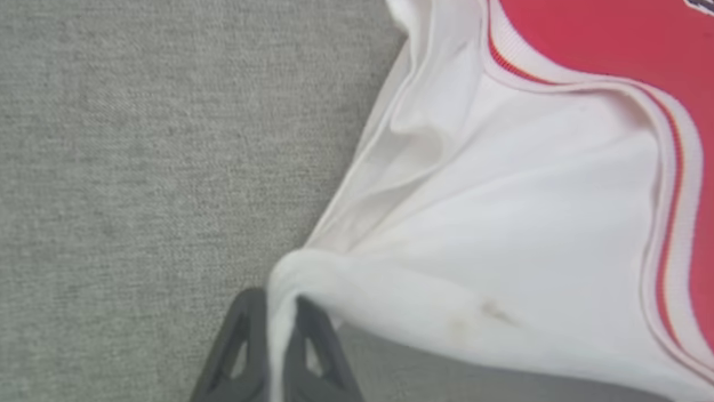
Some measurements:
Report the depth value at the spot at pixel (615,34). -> About 215 millimetres from the camera.
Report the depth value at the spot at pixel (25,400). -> About 123 millimetres from the camera.
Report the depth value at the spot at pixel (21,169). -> About 141 millimetres from the camera.
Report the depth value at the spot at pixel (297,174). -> About 163 millimetres from the camera.
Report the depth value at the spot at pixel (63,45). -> About 158 millimetres from the camera.
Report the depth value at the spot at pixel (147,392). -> About 131 millimetres from the camera.
